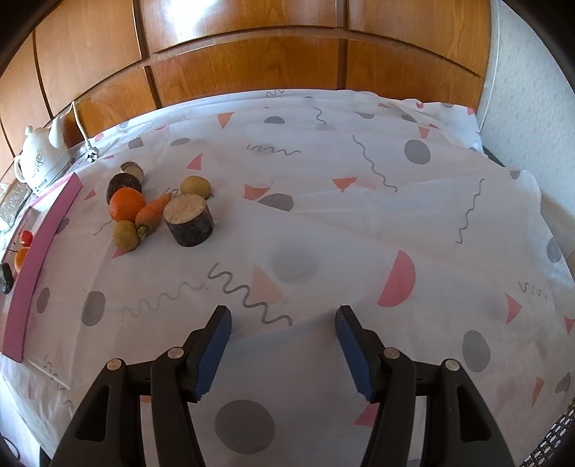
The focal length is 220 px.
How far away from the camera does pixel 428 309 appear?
4.51 inches

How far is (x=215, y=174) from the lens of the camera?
0.703ft

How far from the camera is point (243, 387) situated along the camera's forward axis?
0.097m

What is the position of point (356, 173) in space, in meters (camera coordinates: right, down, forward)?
(0.073, -0.076, 0.200)

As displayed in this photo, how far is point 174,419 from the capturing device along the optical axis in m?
0.043

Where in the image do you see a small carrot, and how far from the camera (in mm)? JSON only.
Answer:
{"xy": [153, 212], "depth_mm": 165}

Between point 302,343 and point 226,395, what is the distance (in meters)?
0.050

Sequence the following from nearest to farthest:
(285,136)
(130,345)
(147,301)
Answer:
(130,345) < (147,301) < (285,136)

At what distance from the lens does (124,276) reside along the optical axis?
144 mm

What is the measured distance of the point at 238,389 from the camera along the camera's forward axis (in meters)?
0.096

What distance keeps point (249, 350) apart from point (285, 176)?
0.158m

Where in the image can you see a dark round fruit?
[123,183]

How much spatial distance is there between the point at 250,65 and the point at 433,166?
14.24 inches

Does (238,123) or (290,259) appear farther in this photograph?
(238,123)

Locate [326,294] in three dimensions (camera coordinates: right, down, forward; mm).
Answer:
(26, 26, 128)

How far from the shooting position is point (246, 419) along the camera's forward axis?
0.280 feet

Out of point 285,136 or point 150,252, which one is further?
point 285,136

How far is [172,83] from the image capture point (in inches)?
12.24

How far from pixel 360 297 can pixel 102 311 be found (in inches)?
7.36
